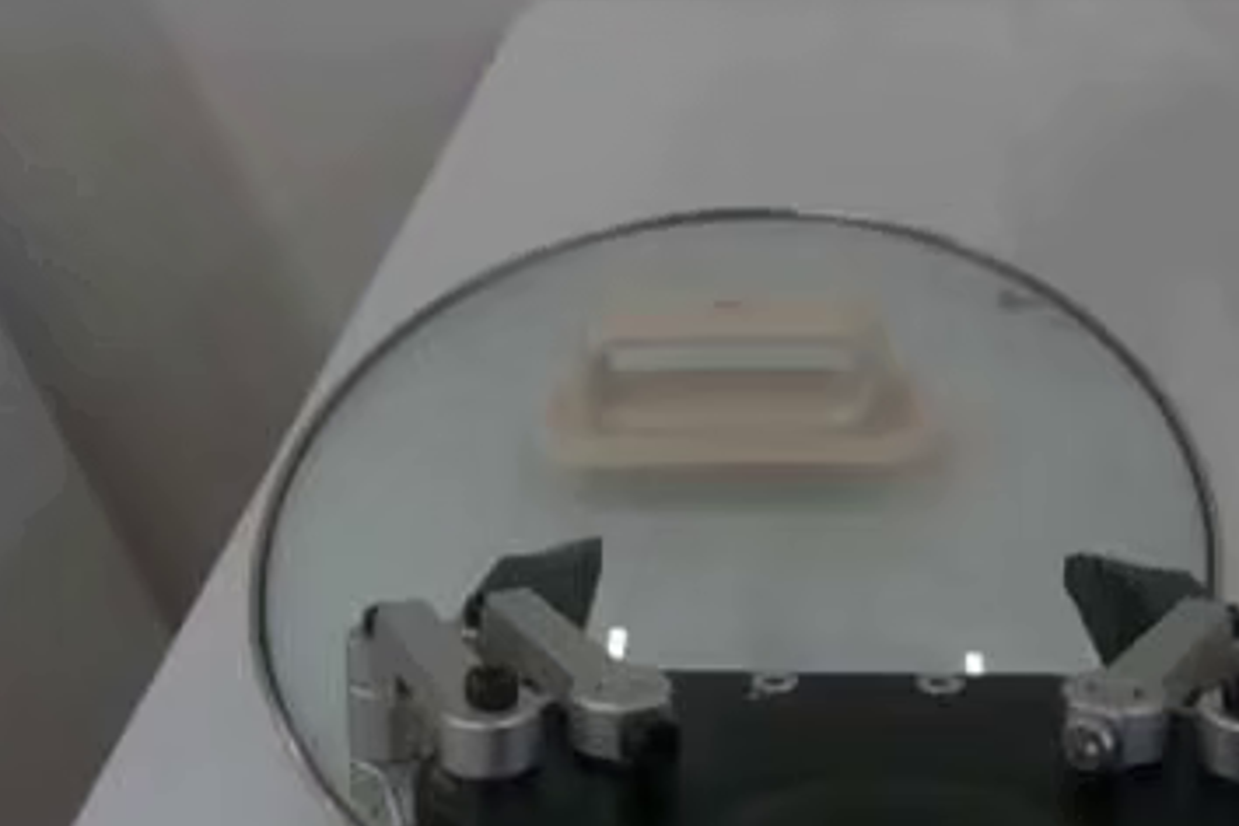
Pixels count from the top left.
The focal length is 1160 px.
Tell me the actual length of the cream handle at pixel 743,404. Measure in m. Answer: Approximately 0.10 metres.
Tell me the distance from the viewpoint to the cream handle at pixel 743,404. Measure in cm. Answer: About 33 centimetres.
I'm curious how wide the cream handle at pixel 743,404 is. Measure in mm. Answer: About 47 millimetres, judging by the image.
